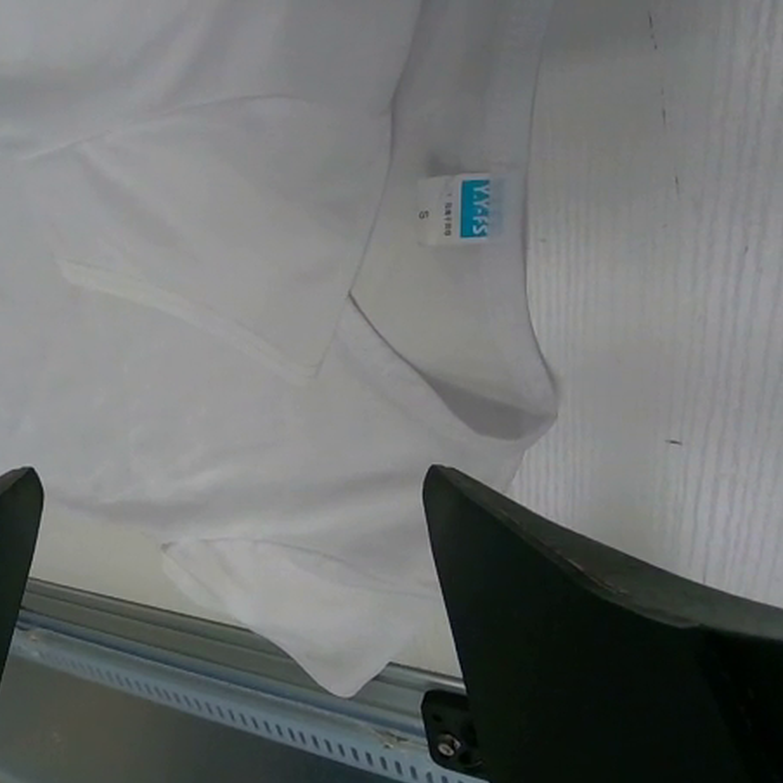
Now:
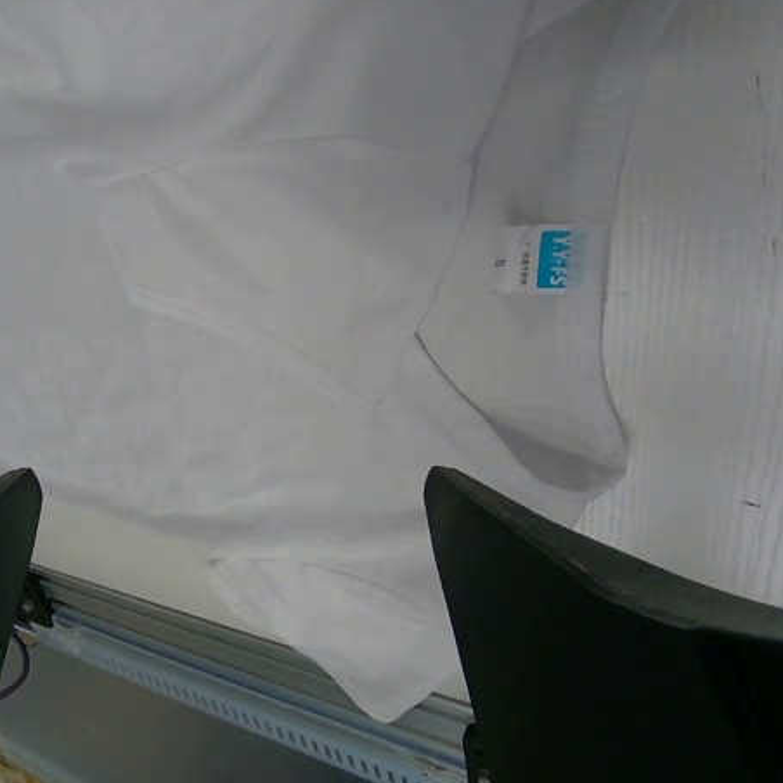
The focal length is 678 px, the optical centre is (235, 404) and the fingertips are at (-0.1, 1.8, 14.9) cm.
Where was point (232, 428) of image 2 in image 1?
[177, 406]
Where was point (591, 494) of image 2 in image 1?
[525, 442]
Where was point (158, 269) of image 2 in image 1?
[92, 244]
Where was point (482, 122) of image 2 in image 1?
[397, 72]
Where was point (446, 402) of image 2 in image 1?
[382, 362]
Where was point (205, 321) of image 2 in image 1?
[142, 295]
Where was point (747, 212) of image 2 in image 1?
[651, 151]
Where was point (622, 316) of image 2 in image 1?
[543, 262]
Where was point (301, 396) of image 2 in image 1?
[242, 367]
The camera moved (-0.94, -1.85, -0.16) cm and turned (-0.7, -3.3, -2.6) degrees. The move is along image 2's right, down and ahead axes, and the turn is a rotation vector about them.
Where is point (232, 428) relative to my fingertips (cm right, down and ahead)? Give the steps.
Same point in image 1: (177, 406)
Lens distortion: small
Without the rotation = (177, 406) rotated by (0.7, 3.3, 2.6) degrees = (216, 396)
Shift in y = 396 - 428 = -32 px
Pixels from centre = 396 - 404 = -8 px
Depth = (focal length × move down - pixels from centre × move ahead) / shift = (678 × (-1.85) - (-8) × (-0.16)) / (-32) = (-1254.3 - 1.28) / (-32) = -1255.58 / (-32) = 39.2 cm
Right of the camera = (x - centre x) × depth / focal length = (232 - 235) × 39.2 / 678 = -0.2 cm
Down from the camera = (y - centre y) × depth / focal length = (428 - 404) × 39.2 / 678 = 1.4 cm
Offset = (right, down, depth) - fingertips = (-0.2, 1.4, 39.2) - (-0.1, 1.8, 14.9) = (-0.1, -0.4, 24.3) cm
Between the fingers? no
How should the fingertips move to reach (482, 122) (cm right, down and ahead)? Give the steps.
Same point in image 1: (397, 72)
Lens distortion: small
Without the rotation = (397, 72) rotated by (0.7, 3.3, 2.6) degrees = (456, 65)
Shift in y = 65 - 122 = -57 px
Pixels from centre = 65 - 404 = -339 px
Depth = (focal length × move down - pixels from centre × move ahead) / shift = (678 × (-1.85) - (-339) × (-0.16)) / (-57) = (-1254.3 - 54.24) / (-57) = -1308.54 / (-57) = 23.0 cm
Right of the camera ≈ 8.5 cm
Down from the camera ≈ -9.7 cm
Offset = (right, down, depth) - fingertips = (8.5, -9.7, 23.0) - (-0.1, 1.8, 14.9) = (8.6, -11.5, 8.1) cm
Between the fingers? no
